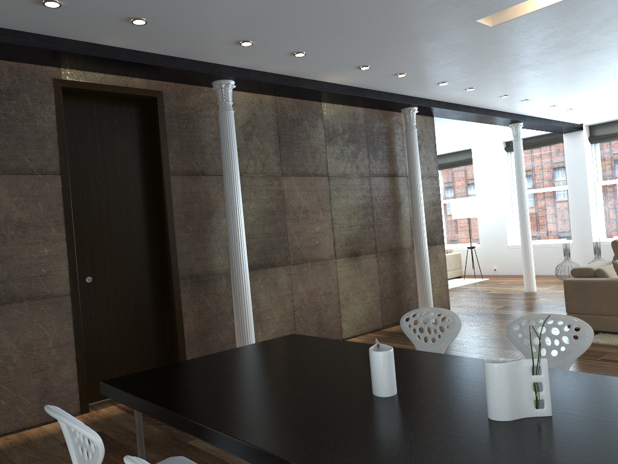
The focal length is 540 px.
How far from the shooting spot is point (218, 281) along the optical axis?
17.7ft

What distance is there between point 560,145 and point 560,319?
9.84m

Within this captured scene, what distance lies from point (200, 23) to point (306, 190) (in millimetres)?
2577

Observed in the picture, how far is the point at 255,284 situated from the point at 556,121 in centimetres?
705

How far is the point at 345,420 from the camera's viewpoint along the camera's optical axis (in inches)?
68.3

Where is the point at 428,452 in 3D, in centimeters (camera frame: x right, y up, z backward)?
(32, -59, -144)

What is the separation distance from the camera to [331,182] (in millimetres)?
6517

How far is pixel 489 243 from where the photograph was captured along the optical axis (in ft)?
40.3

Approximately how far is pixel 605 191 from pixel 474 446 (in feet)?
35.4

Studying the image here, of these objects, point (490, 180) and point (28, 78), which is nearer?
point (28, 78)

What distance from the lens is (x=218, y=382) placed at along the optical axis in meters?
2.34

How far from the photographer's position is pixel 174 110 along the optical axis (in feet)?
17.0

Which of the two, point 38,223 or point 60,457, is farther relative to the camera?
point 38,223

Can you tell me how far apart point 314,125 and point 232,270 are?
2.16 m

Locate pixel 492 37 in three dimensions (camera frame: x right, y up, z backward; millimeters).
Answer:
(1703, 1798, -4959)

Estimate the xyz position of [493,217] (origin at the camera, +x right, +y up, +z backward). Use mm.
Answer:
(4197, 322, -12143)

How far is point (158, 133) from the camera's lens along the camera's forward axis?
509 centimetres

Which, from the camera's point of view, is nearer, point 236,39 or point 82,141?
point 236,39

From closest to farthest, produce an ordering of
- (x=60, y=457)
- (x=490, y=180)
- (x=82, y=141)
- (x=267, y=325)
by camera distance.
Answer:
(x=60, y=457) < (x=82, y=141) < (x=267, y=325) < (x=490, y=180)

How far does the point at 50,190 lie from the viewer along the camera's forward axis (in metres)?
4.39

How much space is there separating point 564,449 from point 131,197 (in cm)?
447

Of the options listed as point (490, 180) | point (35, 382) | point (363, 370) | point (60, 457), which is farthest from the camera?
point (490, 180)

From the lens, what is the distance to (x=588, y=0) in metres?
4.26
